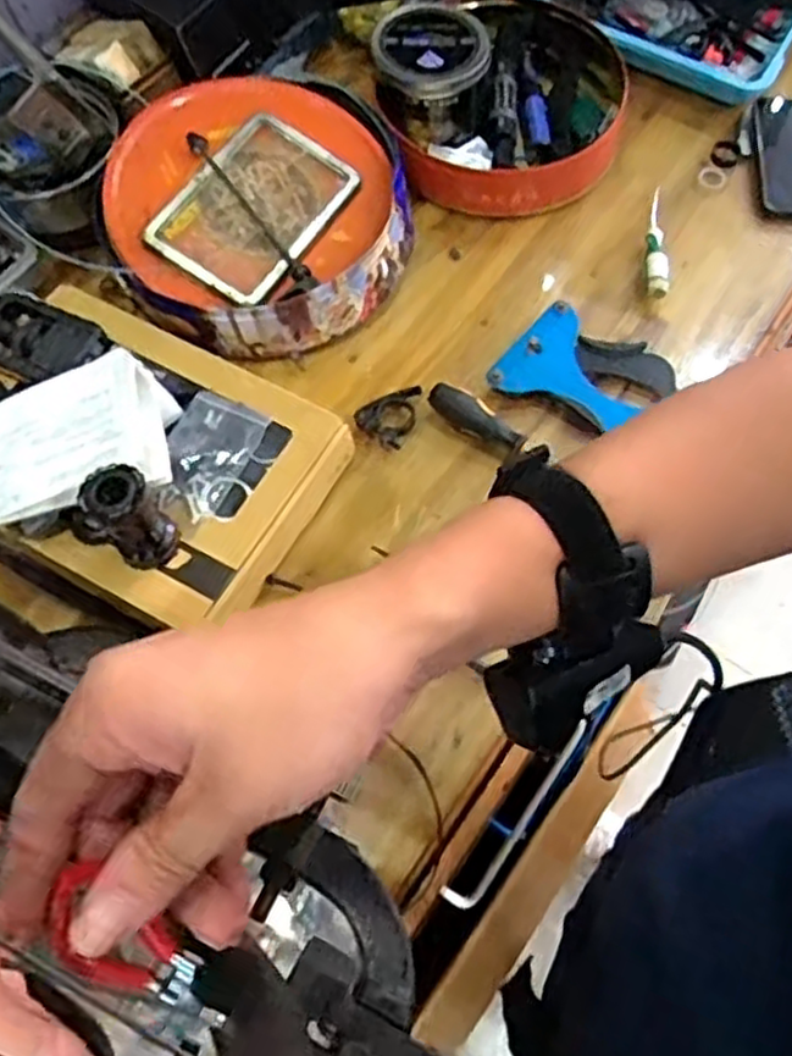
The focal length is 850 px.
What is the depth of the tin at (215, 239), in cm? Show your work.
Endpoints: (100, 218), (411, 218)
Physical size ≈ 30.1 cm
Apparent size = 411 - 100 = 311 px
Depth = focal length × physical size / apparent size = 850 × 30.1 / 311 = 82.3 cm
